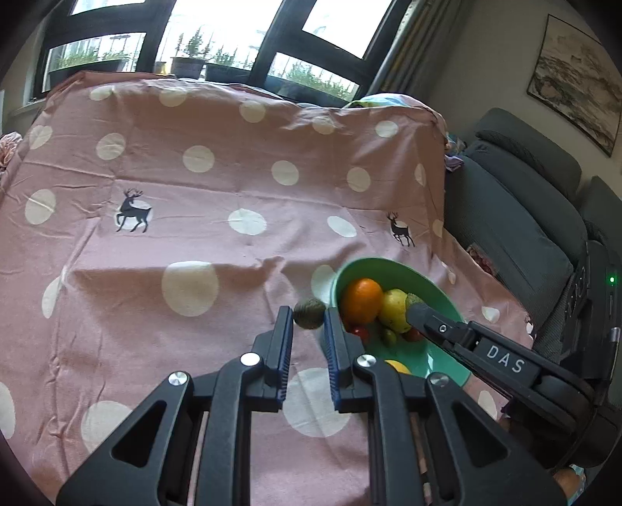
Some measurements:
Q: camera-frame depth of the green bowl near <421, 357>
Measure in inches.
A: I'd estimate 11.4in.
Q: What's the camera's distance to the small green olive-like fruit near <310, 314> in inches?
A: Around 5.1in.
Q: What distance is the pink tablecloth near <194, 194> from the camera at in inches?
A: 15.1in from the camera.
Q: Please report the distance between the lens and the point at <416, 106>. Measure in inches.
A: Estimated at 23.5in.
